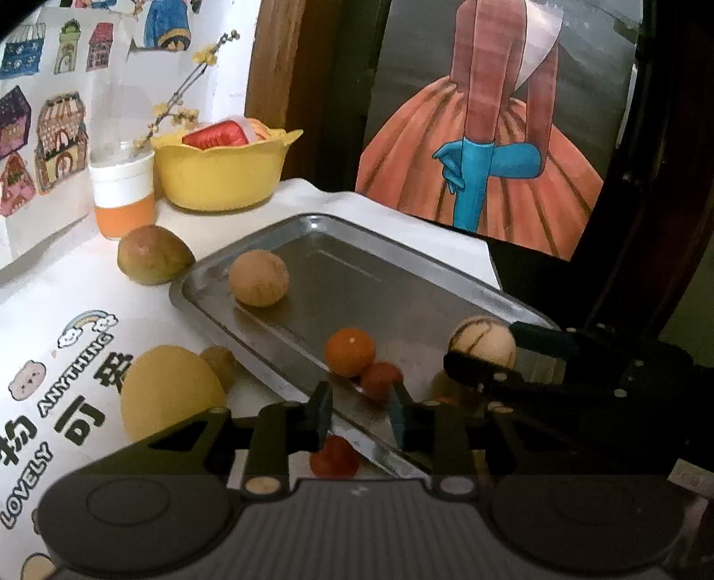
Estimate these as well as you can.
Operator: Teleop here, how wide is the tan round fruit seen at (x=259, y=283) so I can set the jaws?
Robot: 1.9 inches.
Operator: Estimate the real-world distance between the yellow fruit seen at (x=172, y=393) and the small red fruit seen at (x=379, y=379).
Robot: 4.6 inches.
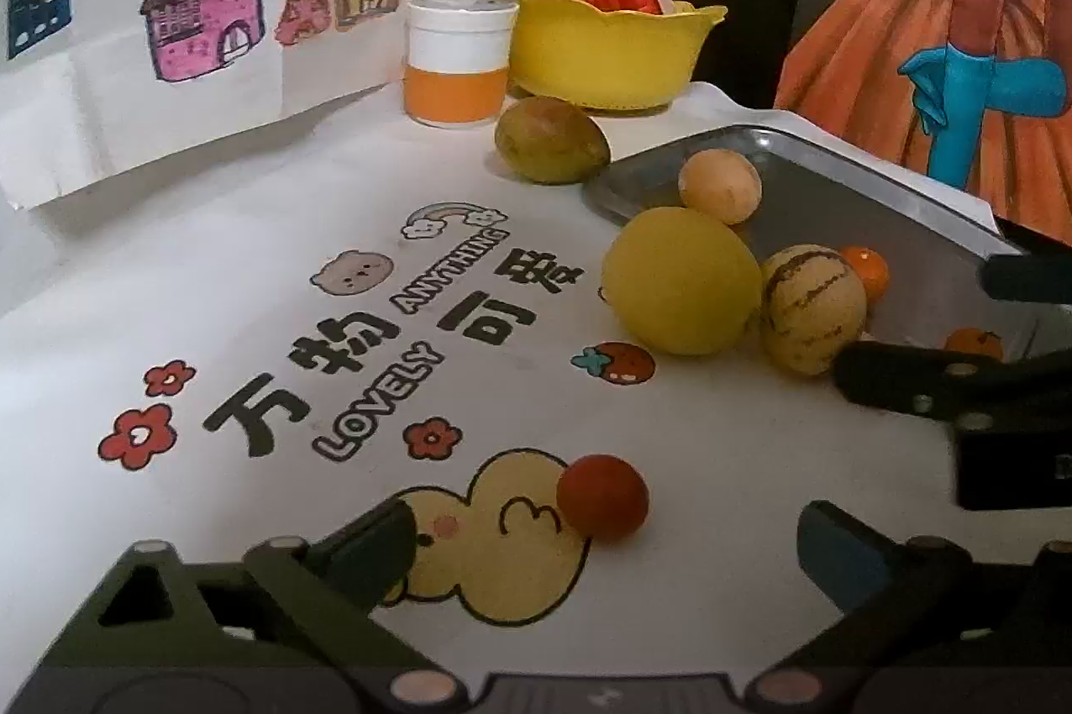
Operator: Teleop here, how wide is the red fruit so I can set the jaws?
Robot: 1.0 inches.
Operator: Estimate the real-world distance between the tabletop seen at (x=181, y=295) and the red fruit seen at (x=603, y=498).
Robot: 8.3 inches.
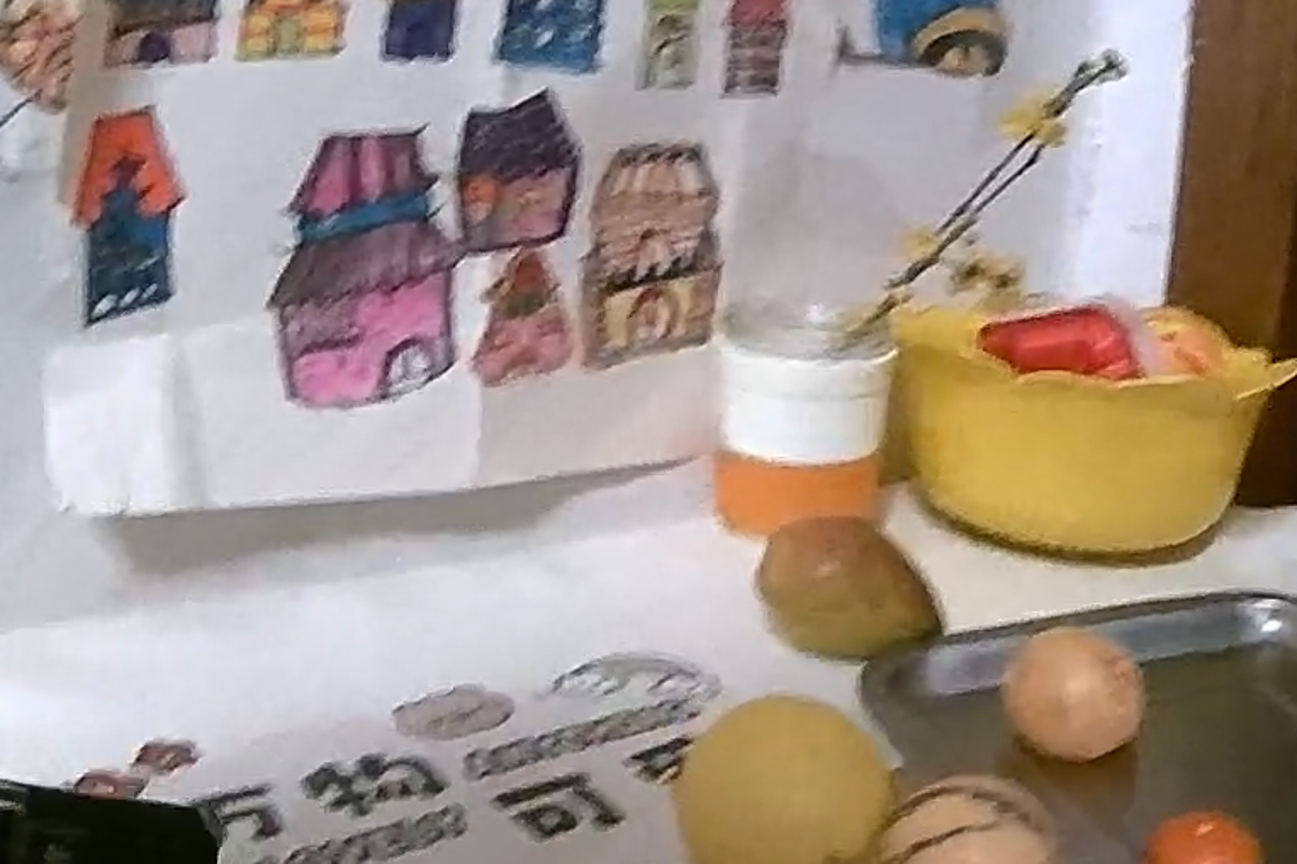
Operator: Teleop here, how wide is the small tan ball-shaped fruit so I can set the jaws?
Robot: 1.9 inches.
